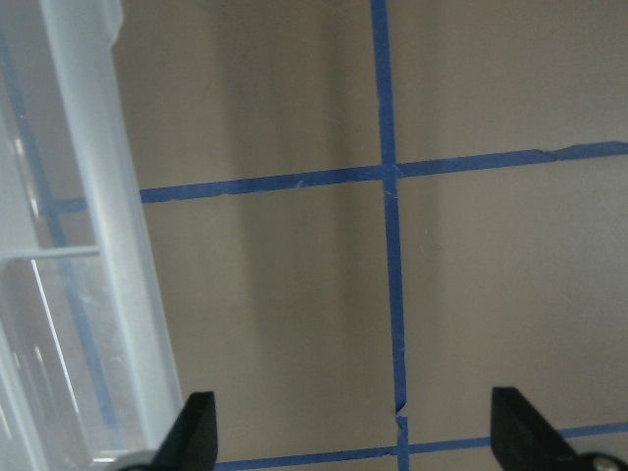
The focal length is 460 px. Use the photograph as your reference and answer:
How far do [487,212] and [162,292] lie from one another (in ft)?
0.800

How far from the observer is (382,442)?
15.26 inches

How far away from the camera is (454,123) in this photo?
0.305 m

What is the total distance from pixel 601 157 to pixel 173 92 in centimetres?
29.3

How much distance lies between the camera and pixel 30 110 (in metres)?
0.296

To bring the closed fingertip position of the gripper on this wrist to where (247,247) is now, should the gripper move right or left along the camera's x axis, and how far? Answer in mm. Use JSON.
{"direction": "left", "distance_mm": 61}

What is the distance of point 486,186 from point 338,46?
0.456ft

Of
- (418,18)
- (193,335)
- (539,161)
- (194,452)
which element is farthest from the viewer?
(193,335)

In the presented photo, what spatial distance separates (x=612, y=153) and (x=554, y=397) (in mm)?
201

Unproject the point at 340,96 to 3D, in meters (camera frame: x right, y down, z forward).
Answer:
(0.016, -0.091, 0.298)

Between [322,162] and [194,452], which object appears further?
[322,162]

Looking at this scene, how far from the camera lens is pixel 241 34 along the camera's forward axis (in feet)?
0.936

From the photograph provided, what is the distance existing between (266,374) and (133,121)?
21.2 cm

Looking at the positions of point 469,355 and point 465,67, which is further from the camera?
point 469,355

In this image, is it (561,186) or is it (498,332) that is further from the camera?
(498,332)

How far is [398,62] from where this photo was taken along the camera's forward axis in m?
0.292

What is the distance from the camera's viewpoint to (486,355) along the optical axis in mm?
363

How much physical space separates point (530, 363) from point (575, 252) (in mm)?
97

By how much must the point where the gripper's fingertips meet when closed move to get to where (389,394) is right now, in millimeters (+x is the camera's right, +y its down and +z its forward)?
(48, 72, 212)

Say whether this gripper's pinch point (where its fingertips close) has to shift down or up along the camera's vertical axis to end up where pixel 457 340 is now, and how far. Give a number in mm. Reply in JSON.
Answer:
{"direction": "down", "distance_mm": 25}

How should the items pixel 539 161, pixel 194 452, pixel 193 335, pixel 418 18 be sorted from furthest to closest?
pixel 193 335 > pixel 539 161 > pixel 418 18 > pixel 194 452

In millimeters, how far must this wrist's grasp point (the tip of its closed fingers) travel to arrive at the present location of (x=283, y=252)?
181

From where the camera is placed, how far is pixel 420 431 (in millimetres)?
385

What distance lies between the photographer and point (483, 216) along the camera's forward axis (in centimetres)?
32.6

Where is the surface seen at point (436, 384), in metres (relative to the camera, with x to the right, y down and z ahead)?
(0.097, 0.121, 0.370)

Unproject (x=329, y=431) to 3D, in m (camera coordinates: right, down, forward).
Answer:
(0.011, 0.164, 0.383)

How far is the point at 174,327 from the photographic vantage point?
0.349 m
